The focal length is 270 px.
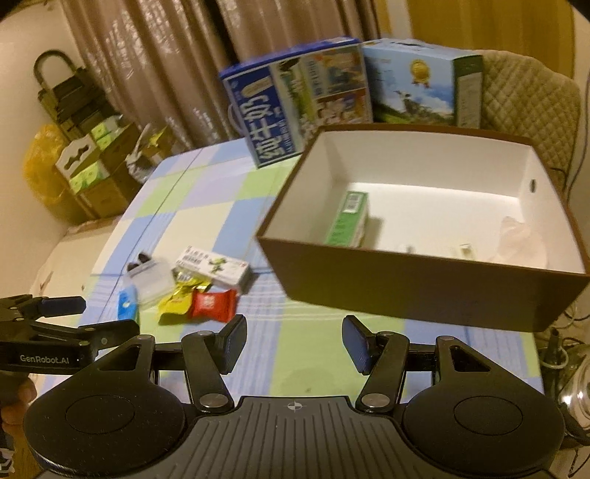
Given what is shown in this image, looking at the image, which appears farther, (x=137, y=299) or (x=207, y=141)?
(x=207, y=141)

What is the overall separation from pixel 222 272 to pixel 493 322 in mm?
356

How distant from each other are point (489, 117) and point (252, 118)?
1.822ft

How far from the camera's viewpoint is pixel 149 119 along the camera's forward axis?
5.133 feet

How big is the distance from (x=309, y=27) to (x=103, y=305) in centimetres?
151.3

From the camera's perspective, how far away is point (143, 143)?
1.136 meters

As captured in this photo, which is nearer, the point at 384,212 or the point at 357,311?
the point at 357,311

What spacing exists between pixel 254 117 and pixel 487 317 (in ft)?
1.685

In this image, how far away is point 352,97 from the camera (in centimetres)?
49.8

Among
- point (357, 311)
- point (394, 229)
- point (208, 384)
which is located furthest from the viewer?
point (394, 229)

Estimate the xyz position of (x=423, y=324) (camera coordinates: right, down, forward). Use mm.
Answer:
(148, 81, 286)

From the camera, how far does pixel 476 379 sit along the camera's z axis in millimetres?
57

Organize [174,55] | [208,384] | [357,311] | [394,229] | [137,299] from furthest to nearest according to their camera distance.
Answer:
[174,55], [137,299], [394,229], [357,311], [208,384]

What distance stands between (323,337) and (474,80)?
51.7cm

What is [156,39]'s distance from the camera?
111.5cm

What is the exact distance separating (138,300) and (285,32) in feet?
4.600

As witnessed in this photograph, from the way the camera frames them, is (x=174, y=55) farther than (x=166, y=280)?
Yes

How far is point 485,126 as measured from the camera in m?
0.496

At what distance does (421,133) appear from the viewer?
0.347 meters

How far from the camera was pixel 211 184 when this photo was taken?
60.0 cm

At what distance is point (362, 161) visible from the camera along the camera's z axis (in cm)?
43.0

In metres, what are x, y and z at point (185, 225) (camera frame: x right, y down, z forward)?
(-0.220, -0.057, 0.525)

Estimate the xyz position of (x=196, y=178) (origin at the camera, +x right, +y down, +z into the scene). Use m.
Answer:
(-0.245, -0.190, 0.642)
